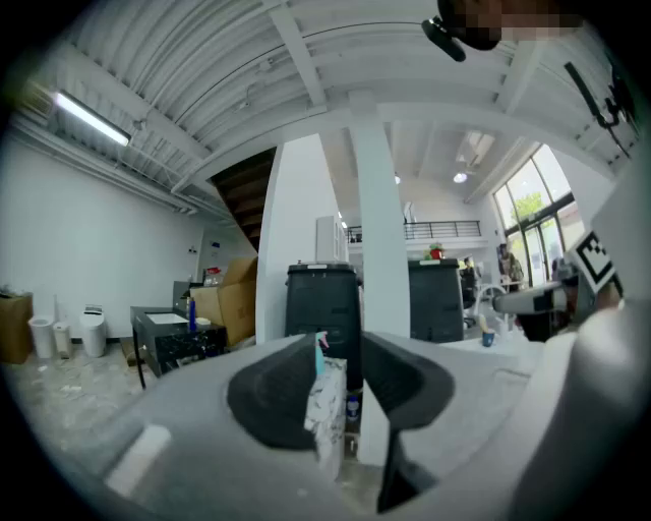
What distance is the spot at pixel [342, 313] from the camera at?
(1) 60 centimeters
(2) 168 centimeters
(3) 100 centimeters
3
How far back from the lens is the spot at pixel [428, 263]?
(1) 88 centimeters
(2) 58 centimeters
1
Checking: how far is the spot at pixel [405, 175] from my camera right now?
(1) 235 centimeters
(2) 821 centimeters
(3) 357 centimeters
(4) 541 centimeters
4
How far is the spot at pixel [342, 313] away from the spot at pixel [428, 263]?
(1) 117 centimeters
(2) 37 centimeters
(3) 65 centimeters
3
Which lies at the greater depth: the spot at pixel [245, 259] or the spot at pixel [330, 207]?
(1) the spot at pixel [330, 207]
(2) the spot at pixel [245, 259]
1
Based on this photo, what's the distance between the spot at pixel [246, 327] and the spot at pixel [330, 207]?
(1) 477 centimeters
(2) 257 centimeters
2
